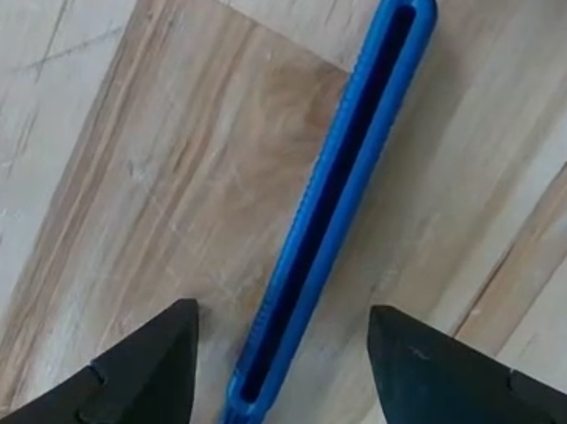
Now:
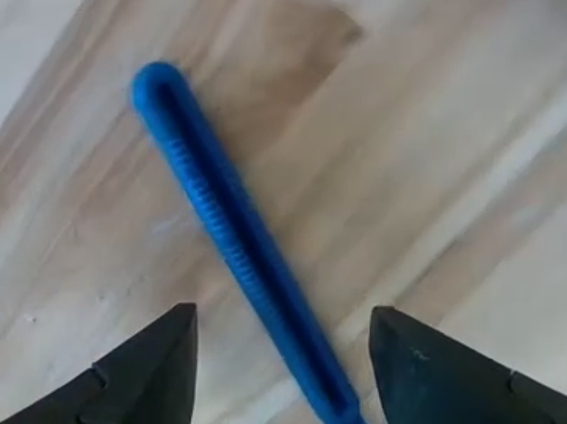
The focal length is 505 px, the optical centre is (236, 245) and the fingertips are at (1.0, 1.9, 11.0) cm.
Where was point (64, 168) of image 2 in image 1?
[98, 269]
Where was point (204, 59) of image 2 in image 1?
[209, 141]
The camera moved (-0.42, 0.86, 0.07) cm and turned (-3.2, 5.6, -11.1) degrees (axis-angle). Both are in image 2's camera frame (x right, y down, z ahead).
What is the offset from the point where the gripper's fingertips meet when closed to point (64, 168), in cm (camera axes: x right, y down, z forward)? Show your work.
In image 1: (98, 269)
Lens distortion: small
With the camera's turn undone = (98, 269) rotated by (3.2, -5.6, 11.1) degrees = (44, 208)
Disparity in y = 208 - 168 = 40 px
Pixels from centre = 208 - 245 = -37 px
Depth = (focal length * move down - pixels from centre * move ahead) / disparity = (505 * 0.86 - (-37) * 0.07) / 40 = (434.3 - (-2.59)) / 40 = 436.89 / 40 = 10.9 cm
Right of the camera = (x - centre x) * depth / focal length = (64 - 236) * 10.9 / 505 = -3.7 cm
Down from the camera = (y - centre y) * depth / focal length = (168 - 245) * 10.9 / 505 = -1.7 cm
Offset = (right, down, depth) - fingertips = (-3.7, -1.7, 10.9) - (1.0, 1.9, 11.0) = (-4.7, -3.6, -0.1) cm
Between the fingers? no
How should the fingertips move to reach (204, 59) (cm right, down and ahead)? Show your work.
In image 1: (209, 141)
Lens distortion: small
With the camera's turn undone = (209, 141) rotated by (3.2, -5.6, 11.1) degrees = (183, 102)
Disparity in y = 102 - 59 = 43 px
Pixels from centre = 102 - 245 = -143 px
Depth = (focal length * move down - pixels from centre * move ahead) / disparity = (505 * 0.86 - (-143) * 0.07) / 43 = (434.3 - (-10.01)) / 43 = 444.31 / 43 = 10.3 cm
Right of the camera = (x - centre x) * depth / focal length = (204 - 236) * 10.3 / 505 = -0.7 cm
Down from the camera = (y - centre y) * depth / focal length = (59 - 245) * 10.3 / 505 = -3.8 cm
Offset = (right, down, depth) - fingertips = (-0.7, -3.8, 10.3) - (1.0, 1.9, 11.0) = (-1.7, -5.7, -0.7) cm
Between the fingers? no
